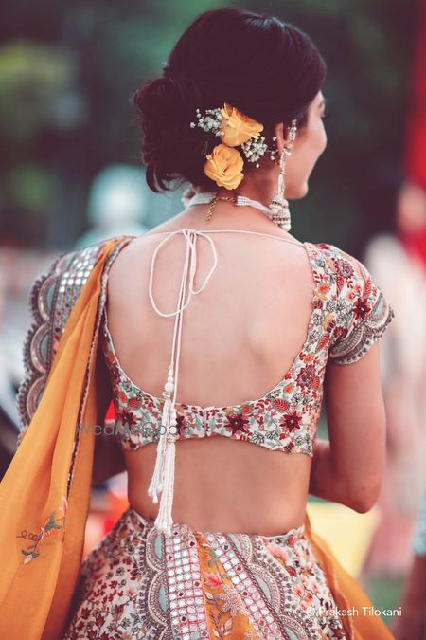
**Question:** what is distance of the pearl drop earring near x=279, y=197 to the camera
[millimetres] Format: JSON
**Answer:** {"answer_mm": 1510}

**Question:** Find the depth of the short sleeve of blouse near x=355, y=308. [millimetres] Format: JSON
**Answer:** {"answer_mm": 1447}

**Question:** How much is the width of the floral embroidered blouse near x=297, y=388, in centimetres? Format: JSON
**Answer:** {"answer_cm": 34.1}

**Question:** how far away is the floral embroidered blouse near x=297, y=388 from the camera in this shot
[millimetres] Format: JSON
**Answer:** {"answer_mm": 1416}

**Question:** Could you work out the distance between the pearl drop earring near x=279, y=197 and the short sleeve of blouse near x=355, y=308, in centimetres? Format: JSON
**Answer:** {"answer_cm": 17.0}

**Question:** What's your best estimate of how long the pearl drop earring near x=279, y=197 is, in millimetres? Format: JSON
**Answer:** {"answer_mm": 127}

